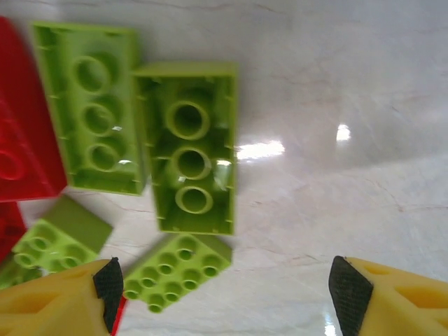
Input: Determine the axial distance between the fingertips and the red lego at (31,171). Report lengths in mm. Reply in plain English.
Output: Along where the gripper points, the separation between its tips and the red lego at (31,171) is 27 mm.
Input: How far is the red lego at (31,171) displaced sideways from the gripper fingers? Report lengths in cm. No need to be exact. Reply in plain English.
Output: Seen from the wrist camera, the red lego at (31,171) is offset from the fingertips by 8 cm to the left.
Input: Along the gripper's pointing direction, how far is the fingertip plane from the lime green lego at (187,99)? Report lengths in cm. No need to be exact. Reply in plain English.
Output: For the fingertips to be even with the lime green lego at (187,99), the arm must advance 2 cm.
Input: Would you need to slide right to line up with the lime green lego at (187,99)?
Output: No.
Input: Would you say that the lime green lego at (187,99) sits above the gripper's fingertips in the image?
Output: Yes.
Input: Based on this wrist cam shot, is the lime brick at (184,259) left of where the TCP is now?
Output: Yes.
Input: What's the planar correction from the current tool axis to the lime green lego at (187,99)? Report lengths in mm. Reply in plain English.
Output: The in-plane displacement from the gripper axis to the lime green lego at (187,99) amounts to 13 mm to the left and 53 mm up.
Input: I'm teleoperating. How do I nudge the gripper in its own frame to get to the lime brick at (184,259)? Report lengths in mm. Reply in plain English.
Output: The TCP reaches the lime brick at (184,259) after a tool-frame translation of 20 mm to the left, 27 mm down and 34 mm forward.
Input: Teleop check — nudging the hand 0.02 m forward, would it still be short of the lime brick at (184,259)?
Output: Yes.
